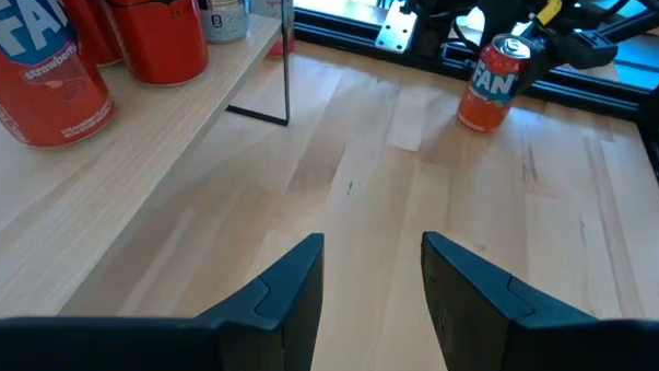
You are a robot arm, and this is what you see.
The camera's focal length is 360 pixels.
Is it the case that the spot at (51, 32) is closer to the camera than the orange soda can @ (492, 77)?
yes
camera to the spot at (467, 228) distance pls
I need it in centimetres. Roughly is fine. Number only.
40
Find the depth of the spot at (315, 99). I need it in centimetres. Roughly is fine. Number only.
52
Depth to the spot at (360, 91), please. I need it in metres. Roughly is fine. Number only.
0.53
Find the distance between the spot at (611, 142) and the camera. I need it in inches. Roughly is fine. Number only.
20
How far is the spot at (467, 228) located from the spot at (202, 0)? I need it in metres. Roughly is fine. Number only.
0.35
